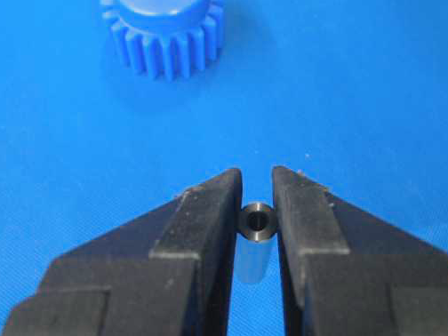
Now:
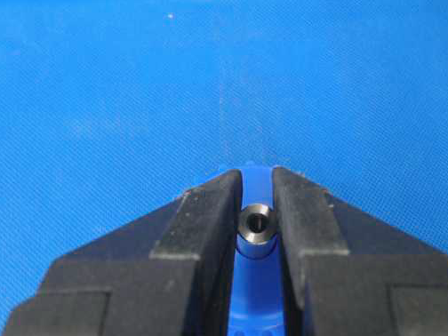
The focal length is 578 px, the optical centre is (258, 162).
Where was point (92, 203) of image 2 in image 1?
[62, 4]
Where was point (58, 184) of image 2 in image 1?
out of view
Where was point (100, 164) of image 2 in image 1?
out of view
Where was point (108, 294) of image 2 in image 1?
on the gripper
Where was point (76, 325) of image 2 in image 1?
on the gripper
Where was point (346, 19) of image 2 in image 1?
out of view
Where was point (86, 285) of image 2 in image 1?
on the gripper
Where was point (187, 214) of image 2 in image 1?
on the gripper
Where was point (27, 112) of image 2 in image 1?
out of view
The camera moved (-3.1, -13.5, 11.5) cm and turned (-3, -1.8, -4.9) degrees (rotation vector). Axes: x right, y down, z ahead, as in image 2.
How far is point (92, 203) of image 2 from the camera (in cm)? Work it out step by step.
Match in image 1: (62, 4)
Lens distortion: small
Without the rotation = (62, 4) rotated by (3, 1.8, 4.9) degrees = (95, -43)
Parallax in y = -43 - 203 = -246 px
Pixels from centre = -43 - 162 = -205 px
Depth = (focal length × move down - pixels from centre × move ahead) / parallax = (578 × (-13.5) - (-205) × 11.5) / (-246) = (-7803 - (-2357.5)) / (-246) = -5445.5 / (-246) = 22.1 cm
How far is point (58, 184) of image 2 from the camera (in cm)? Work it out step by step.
Match in image 1: out of view, so can't triangulate
Estimated depth ≈ 22.4 cm
